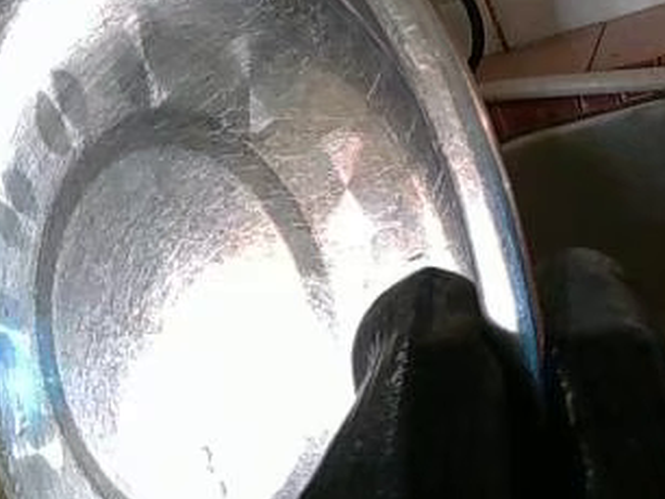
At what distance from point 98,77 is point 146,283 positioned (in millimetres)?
37

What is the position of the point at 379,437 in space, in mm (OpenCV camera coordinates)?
(4, 14, 67)

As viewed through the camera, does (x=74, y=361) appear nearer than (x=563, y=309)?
No

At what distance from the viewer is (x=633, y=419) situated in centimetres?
6.6

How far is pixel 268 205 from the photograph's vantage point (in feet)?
0.445

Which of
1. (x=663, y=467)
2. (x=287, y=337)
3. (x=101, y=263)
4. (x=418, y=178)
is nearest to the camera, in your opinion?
(x=663, y=467)

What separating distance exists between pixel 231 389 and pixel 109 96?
56mm

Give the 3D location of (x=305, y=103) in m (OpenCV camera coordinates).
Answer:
(-0.004, -0.021, 0.128)

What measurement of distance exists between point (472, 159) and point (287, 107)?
57 mm

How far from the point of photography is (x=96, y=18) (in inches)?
6.10

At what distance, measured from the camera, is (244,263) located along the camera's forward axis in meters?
0.140

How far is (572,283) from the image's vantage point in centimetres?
8.2

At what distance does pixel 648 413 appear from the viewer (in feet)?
0.216

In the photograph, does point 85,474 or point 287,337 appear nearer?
point 287,337

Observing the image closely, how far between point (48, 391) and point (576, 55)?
0.310m

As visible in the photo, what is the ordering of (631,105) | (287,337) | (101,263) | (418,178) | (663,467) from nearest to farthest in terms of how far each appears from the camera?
(663,467)
(418,178)
(287,337)
(101,263)
(631,105)

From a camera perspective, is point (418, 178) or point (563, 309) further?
point (418, 178)

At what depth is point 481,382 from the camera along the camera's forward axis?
7.1 centimetres

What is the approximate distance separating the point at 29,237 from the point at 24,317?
0.054 ft

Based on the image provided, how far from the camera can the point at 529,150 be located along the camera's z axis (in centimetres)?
38.2

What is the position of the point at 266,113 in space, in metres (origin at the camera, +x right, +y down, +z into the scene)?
(-0.010, -0.021, 0.134)

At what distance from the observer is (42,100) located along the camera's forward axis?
0.168 metres

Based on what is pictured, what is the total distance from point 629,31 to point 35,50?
1.021 ft
